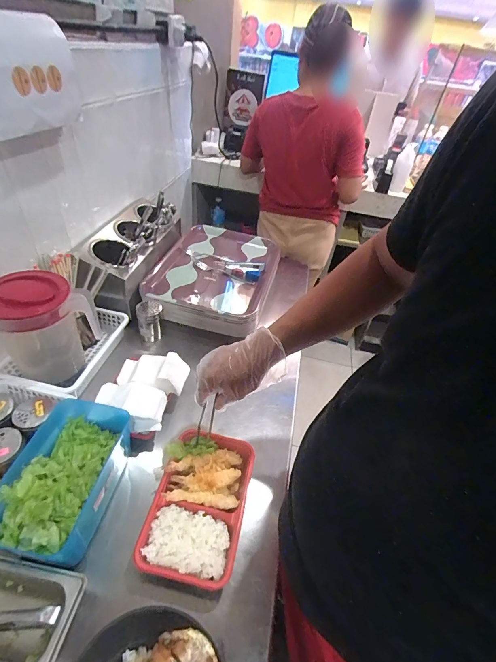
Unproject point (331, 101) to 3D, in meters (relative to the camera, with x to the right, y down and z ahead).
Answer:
(0.294, -0.807, 1.140)

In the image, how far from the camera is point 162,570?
442 mm

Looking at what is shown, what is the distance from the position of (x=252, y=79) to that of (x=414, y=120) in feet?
2.980

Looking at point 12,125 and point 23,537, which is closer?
point 23,537

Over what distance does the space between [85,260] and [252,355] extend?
49.3 cm

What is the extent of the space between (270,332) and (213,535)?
314mm

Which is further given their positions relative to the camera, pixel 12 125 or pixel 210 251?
pixel 210 251

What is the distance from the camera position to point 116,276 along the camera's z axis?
0.757m

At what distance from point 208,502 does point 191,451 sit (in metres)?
0.092

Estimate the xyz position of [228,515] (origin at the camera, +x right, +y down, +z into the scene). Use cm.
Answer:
(-3.0, 29.0, 50.9)

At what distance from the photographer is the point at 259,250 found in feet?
3.639

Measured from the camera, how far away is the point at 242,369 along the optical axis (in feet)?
1.638

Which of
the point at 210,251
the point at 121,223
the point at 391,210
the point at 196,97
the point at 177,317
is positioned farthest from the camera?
the point at 391,210

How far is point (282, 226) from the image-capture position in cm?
135.4

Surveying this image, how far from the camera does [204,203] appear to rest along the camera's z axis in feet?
5.402

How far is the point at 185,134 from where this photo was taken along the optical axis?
1.439 metres

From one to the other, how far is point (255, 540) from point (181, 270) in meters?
0.700

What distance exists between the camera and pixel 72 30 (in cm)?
65.8

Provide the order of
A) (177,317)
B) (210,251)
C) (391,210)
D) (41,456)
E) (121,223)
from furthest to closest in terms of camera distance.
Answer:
1. (391,210)
2. (210,251)
3. (121,223)
4. (177,317)
5. (41,456)

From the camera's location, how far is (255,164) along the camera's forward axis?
4.745ft

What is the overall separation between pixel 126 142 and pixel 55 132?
51.7cm

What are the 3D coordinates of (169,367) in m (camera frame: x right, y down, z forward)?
(-0.159, 0.074, 0.653)

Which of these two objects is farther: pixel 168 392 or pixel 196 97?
pixel 196 97
